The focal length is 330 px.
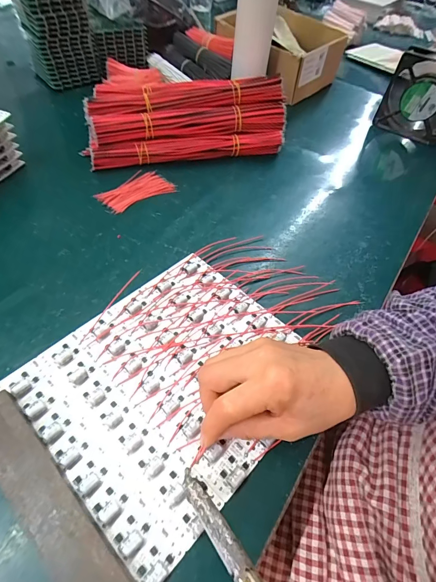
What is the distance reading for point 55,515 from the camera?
224 mm

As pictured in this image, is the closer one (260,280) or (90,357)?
(90,357)

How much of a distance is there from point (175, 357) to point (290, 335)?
4.70 inches

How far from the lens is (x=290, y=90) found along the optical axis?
2.334 feet

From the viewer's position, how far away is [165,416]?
282 millimetres

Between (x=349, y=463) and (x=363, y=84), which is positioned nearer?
(x=349, y=463)

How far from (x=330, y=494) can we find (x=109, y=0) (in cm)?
84.6

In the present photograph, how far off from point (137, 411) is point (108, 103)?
17.16 inches

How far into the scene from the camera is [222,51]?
67.1cm

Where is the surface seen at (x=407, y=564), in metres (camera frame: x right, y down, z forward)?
(0.156, 0.225, 0.272)

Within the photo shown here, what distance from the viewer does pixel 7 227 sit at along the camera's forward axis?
0.417 m

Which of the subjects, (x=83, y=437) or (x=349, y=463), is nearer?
(x=83, y=437)

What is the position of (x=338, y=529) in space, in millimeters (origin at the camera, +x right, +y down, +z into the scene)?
(111, 219, 304)

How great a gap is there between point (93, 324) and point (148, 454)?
136mm

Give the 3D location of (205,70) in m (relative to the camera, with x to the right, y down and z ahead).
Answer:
(-0.027, -0.466, 0.697)

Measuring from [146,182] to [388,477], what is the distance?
458 mm

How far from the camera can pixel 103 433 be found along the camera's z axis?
0.889ft

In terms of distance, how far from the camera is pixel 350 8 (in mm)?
996

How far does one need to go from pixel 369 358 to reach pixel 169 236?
0.273 meters

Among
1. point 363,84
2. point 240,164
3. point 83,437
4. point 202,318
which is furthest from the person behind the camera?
point 363,84

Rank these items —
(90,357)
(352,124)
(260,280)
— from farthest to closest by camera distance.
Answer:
(352,124), (260,280), (90,357)

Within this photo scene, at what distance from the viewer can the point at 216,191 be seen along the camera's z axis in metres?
0.489

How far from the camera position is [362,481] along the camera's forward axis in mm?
310
